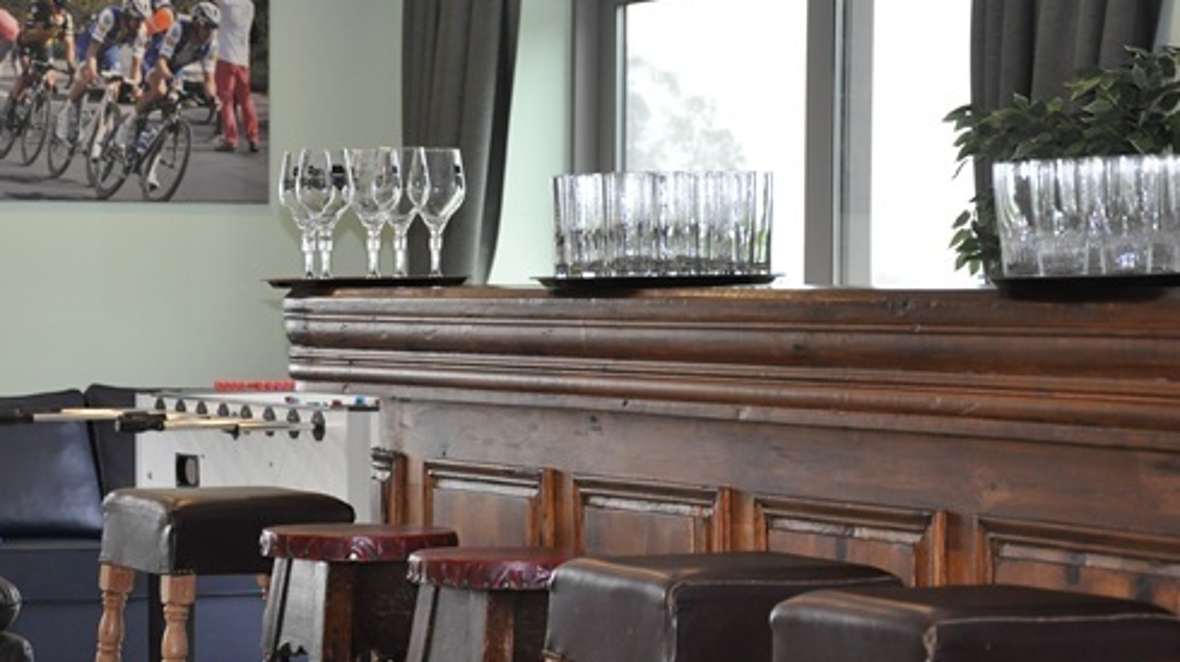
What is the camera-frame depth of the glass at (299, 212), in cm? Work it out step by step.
Edges: (300, 149), (307, 277)
True size across the line of sight ≈ 21.5 cm
Size in pixels = √((307 − 300)² + (277 − 149)²) = 128 px
Focal length ≈ 3390 px
Depth = focal length × true size / size in pixels = 3390 × 21.5 / 128 = 569.4 cm
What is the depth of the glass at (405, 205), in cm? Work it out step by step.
Edges: (410, 147), (403, 278)
True size across the line of sight ≈ 21.9 cm
Size in pixels = √((410 − 403)² + (278 − 147)²) = 131 px
Depth = focal length × true size / size in pixels = 3390 × 21.9 / 131 = 566.7 cm
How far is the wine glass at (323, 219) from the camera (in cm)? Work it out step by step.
Edges: (319, 149), (324, 277)
True size across the line of sight ≈ 21.2 cm
Size in pixels = √((324 − 319)² + (277 − 149)²) = 128 px
Depth = focal length × true size / size in pixels = 3390 × 21.2 / 128 = 561.5 cm
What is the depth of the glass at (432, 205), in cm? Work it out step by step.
Edges: (436, 147), (436, 278)
True size across the line of sight ≈ 21.6 cm
Size in pixels = 278 − 147 = 131 px
Depth = focal length × true size / size in pixels = 3390 × 21.6 / 131 = 559.0 cm
